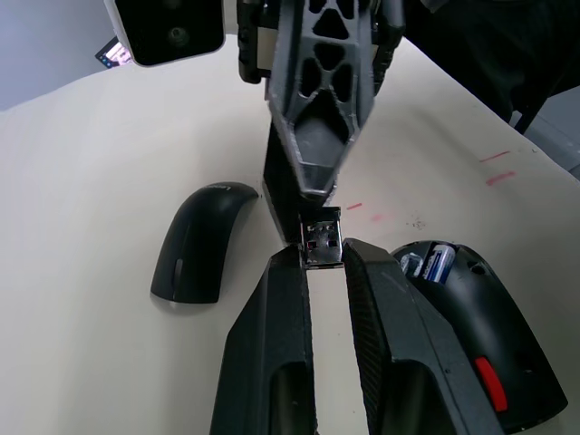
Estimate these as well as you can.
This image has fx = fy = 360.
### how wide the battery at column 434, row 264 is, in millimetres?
11

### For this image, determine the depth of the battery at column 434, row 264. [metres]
0.190

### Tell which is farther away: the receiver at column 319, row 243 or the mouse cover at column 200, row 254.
mouse cover

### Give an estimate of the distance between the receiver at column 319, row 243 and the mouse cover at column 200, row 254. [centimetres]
16.1

